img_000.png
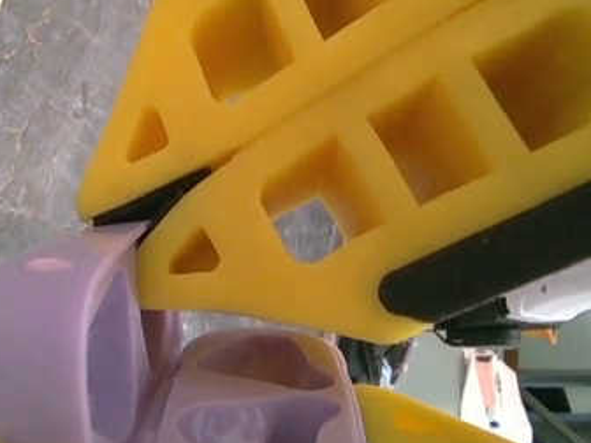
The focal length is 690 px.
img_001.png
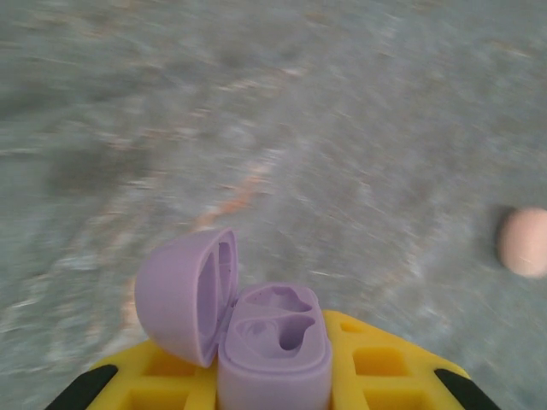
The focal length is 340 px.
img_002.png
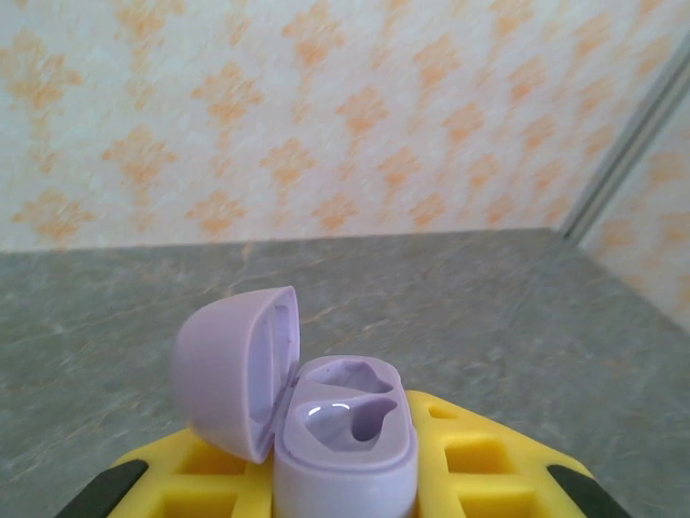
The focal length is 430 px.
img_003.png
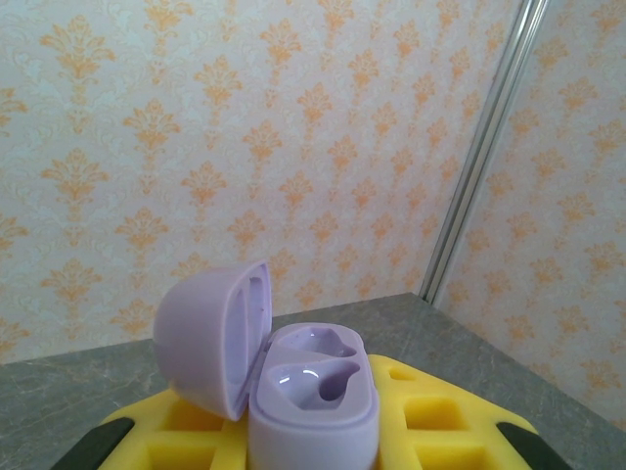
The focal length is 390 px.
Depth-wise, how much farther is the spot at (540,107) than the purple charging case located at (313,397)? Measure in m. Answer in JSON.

{"result_m": 0.634}

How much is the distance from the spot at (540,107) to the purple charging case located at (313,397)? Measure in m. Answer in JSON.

{"result_m": 0.809}

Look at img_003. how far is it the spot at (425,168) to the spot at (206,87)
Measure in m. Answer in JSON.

{"result_m": 0.447}

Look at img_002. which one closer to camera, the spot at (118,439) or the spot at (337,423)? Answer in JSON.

{"result": "spot at (337,423)"}

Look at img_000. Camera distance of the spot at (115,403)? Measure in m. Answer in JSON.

{"result_m": 0.062}

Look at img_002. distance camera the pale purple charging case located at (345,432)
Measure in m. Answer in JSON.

{"result_m": 0.067}

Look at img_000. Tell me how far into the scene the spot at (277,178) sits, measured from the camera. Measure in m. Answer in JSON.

{"result_m": 0.072}

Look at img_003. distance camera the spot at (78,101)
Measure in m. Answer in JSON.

{"result_m": 0.379}

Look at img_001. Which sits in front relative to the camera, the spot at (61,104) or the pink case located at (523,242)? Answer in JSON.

{"result": "spot at (61,104)"}

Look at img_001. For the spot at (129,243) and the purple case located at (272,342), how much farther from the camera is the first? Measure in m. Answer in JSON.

{"result_m": 0.068}

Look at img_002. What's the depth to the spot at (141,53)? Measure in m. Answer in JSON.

{"result_m": 0.330}

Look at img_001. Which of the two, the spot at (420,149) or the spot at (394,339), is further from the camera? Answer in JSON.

{"result": "spot at (420,149)"}

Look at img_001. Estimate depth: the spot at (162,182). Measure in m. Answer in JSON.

{"result_m": 0.138}

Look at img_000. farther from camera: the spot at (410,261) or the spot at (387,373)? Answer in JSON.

{"result": "spot at (387,373)"}

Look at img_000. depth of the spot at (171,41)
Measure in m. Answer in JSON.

{"result_m": 0.074}

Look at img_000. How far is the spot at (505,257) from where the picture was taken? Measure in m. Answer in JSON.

{"result_m": 0.063}

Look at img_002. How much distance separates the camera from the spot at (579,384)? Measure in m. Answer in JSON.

{"result_m": 0.434}

